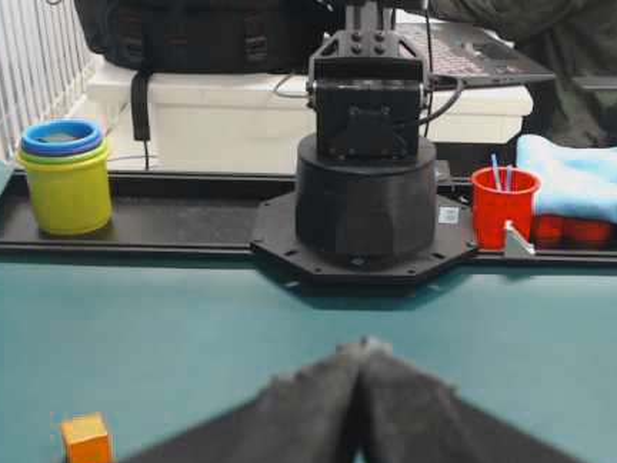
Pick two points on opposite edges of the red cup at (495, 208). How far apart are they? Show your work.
Real size ≈ 5.3 cm
Edge pixels: (472, 208), (532, 208)
Size in pixels = 532 - 472 = 60 px
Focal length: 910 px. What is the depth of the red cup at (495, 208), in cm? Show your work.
Distance = focal length · real size / size in pixels = 910 · 5.3 / 60 = 80.4 cm
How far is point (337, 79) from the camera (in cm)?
69.2
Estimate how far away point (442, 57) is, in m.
1.351
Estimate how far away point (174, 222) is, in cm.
84.8
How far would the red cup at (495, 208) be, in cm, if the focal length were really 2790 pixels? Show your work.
Distance = focal length · real size / size in pixels = 2790 · 5.3 / 60 = 246.4 cm
